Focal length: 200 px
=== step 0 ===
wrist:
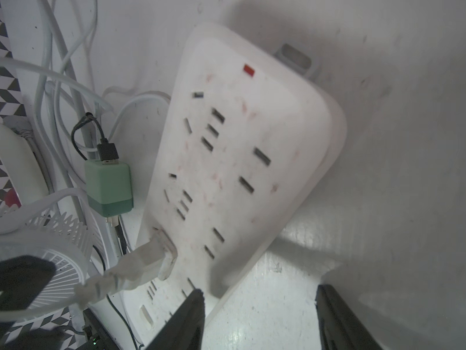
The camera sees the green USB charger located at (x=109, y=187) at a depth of 17.0 centimetres.
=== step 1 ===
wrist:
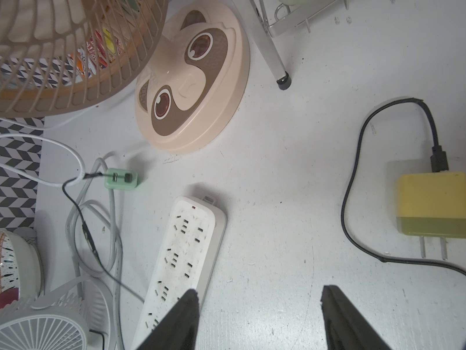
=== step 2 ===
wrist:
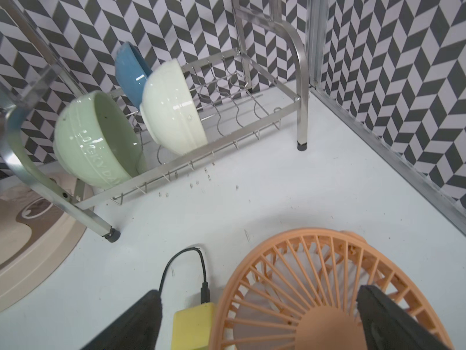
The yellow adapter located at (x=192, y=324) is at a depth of 17.5 centimetres.
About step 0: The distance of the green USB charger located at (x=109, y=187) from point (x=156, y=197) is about 7.7 centimetres.
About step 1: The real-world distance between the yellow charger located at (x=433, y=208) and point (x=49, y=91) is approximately 32.1 centimetres.
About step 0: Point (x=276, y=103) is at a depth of 6.4 centimetres.
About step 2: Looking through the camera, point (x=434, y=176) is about 28.0 centimetres away.
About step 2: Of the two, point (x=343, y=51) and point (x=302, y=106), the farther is point (x=343, y=51).
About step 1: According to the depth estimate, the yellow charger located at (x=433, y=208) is 14.2 centimetres from the camera.
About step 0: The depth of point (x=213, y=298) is 10.1 centimetres.
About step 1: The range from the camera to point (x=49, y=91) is 17.3 centimetres.
